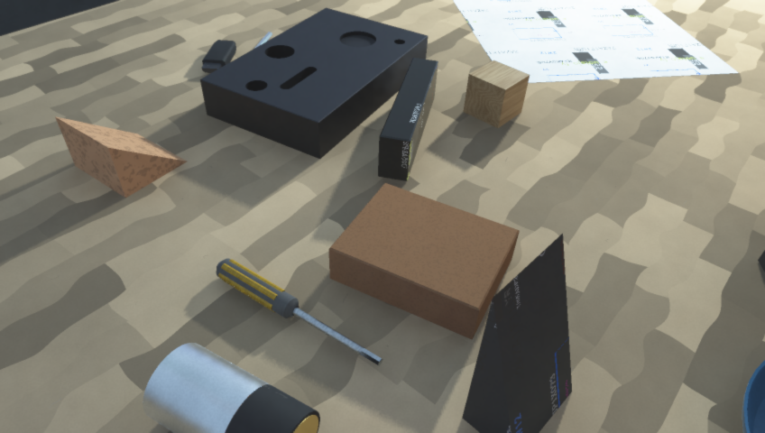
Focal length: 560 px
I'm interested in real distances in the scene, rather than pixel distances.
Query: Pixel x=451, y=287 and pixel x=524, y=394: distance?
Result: Approximately 62 mm.
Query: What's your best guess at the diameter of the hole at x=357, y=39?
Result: Approximately 29 mm.
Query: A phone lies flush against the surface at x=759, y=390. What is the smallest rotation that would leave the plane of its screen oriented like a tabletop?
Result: Approximately 51°.
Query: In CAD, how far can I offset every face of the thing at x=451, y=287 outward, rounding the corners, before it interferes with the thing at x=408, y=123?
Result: Approximately 32 mm.
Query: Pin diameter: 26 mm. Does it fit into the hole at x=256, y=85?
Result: Nope.
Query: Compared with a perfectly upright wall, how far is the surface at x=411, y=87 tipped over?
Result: Approximately 90°.
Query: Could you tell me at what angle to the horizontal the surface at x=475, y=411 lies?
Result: Approximately 90°.
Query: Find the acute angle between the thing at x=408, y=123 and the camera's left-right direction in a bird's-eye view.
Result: Approximately 77°.
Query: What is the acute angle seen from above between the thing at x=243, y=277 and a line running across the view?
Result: Approximately 34°.
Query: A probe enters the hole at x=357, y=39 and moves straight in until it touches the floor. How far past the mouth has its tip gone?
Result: Approximately 3 mm.
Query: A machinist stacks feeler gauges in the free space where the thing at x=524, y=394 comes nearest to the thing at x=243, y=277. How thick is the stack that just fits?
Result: Approximately 42 mm.
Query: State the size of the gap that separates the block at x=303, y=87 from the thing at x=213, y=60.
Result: Approximately 31 mm.
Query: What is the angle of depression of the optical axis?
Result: Approximately 42°.
